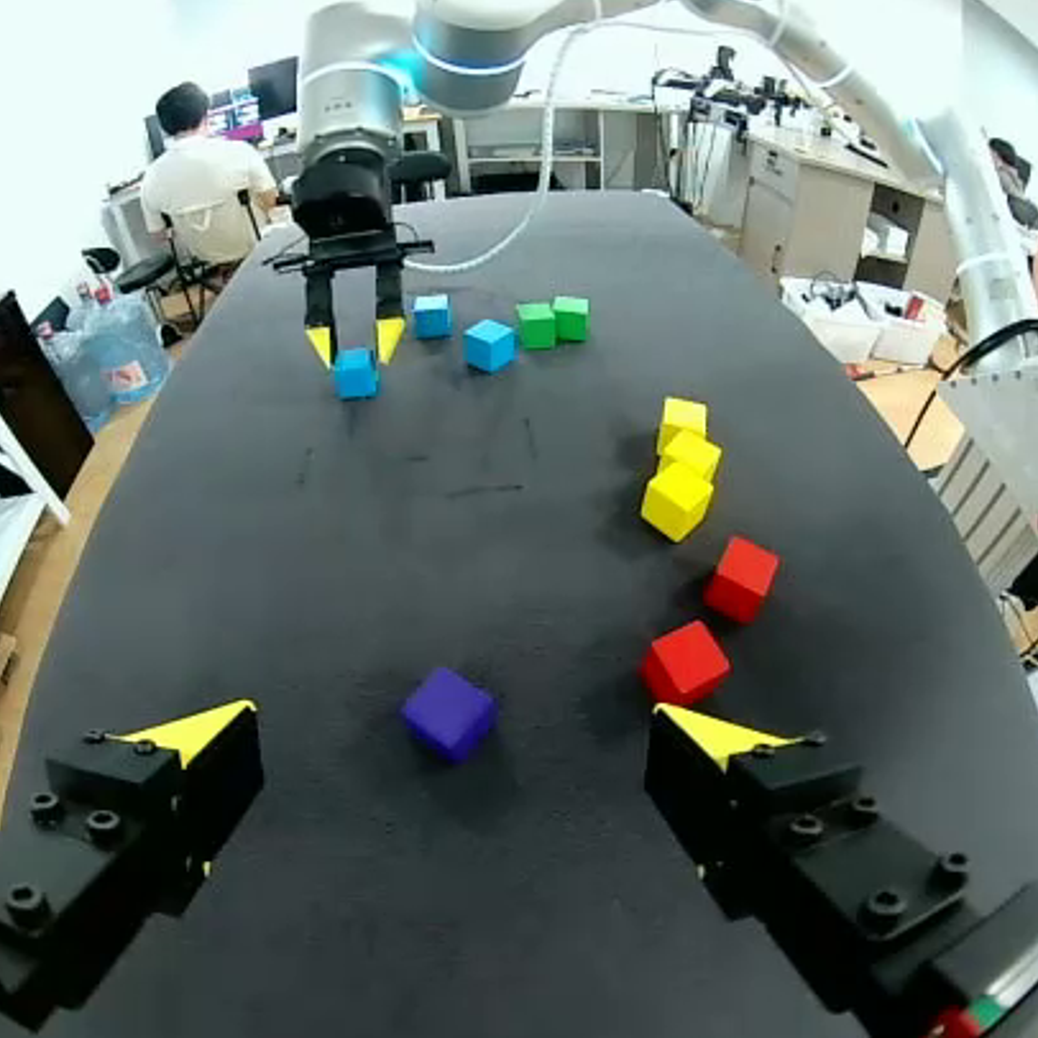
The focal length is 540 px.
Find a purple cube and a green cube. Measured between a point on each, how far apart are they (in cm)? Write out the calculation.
Purple cube: pixel (446, 714), depth ≈ 22.6 cm
Green cube: pixel (571, 310), depth ≈ 44.2 cm
Difference across the image ≈ 28.8 cm
Depth difference = 44.2 - 22.6 = 21.6 cm
Straight-line distance = sqrt(difference across the image^2 + depth difference^2) = sqrt(28.8^2 + 21.6^2) = 36.0 cm
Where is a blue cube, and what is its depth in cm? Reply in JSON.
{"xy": [492, 343], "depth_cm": 41.7}
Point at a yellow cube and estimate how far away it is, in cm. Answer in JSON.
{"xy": [673, 497], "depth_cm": 29.3}
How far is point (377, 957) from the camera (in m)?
0.175
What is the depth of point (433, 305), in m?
0.472
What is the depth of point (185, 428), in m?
0.440
